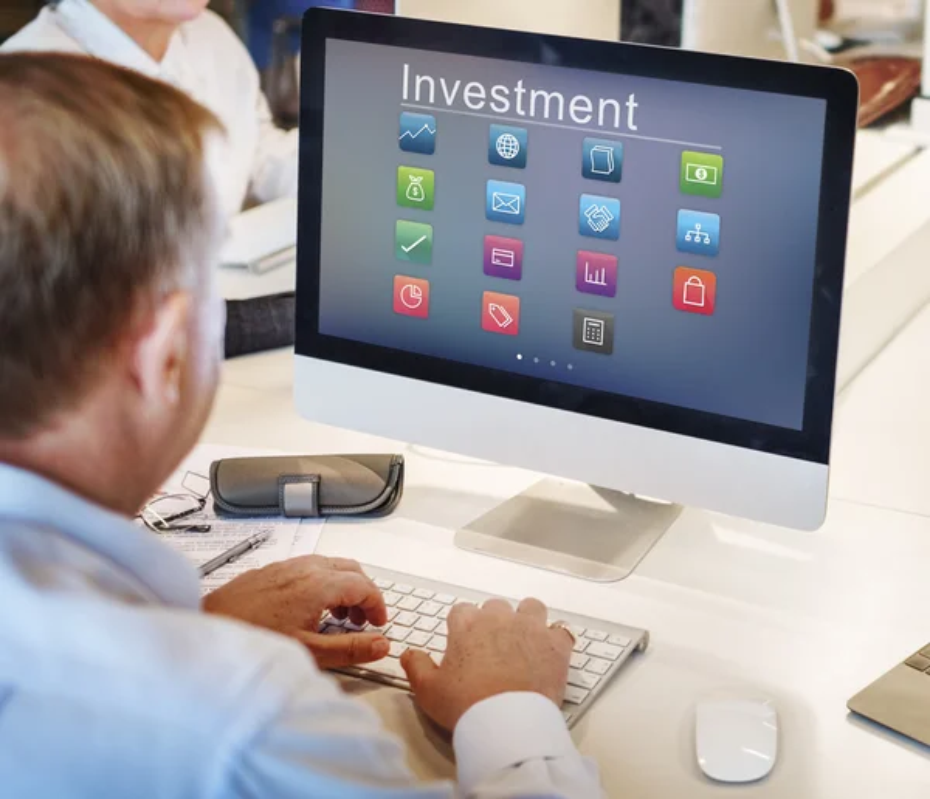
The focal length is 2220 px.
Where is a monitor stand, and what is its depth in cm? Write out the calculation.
Position in the image: (571, 530)
Opposite edges: (456, 533), (673, 522)
Size in pixels = sqrt((673 - 456)^2 + (533 - 522)^2) = 217 px
True size ≈ 19.1 cm
Depth = focal length * true size / size in pixels = 2220 * 19.1 / 217 = 195.4 cm
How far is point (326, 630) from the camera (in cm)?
176.4
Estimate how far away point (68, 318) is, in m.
1.36
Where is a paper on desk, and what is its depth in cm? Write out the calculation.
Position in the image: (233, 528)
Opposite edges: (171, 477), (285, 559)
Size in pixels = sqrt((285 - 171)^2 + (559 - 477)^2) = 140 px
True size ≈ 12.3 cm
Depth = focal length * true size / size in pixels = 2220 * 12.3 / 140 = 195.0 cm
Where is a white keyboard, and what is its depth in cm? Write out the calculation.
Position in the image: (433, 630)
Opposite edges: (324, 618), (644, 649)
Size in pixels = sqrt((644 - 324)^2 + (649 - 618)^2) = 321 px
True size ≈ 25.4 cm
Depth = focal length * true size / size in pixels = 2220 * 25.4 / 321 = 175.7 cm
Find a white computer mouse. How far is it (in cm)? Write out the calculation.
Position in the image: (737, 739)
Opposite edges: (724, 699), (749, 781)
Size in pixels = sqrt((749 - 724)^2 + (781 - 699)^2) = 86 px
True size ≈ 6.3 cm
Depth = focal length * true size / size in pixels = 2220 * 6.3 / 86 = 162.6 cm
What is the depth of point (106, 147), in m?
1.35
